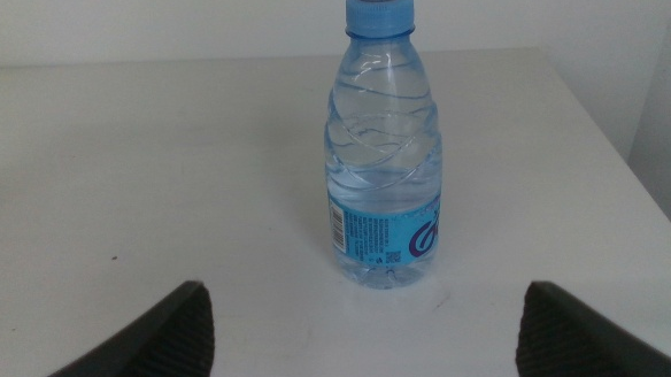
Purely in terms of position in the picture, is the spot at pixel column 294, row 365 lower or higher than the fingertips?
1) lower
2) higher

1

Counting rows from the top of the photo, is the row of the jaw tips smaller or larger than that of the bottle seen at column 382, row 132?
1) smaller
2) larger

2

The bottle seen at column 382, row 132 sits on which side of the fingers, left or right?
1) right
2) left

1

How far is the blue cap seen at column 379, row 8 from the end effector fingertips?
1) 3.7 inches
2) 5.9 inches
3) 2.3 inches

2

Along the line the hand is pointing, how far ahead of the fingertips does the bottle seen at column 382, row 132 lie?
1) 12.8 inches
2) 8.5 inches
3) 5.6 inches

3

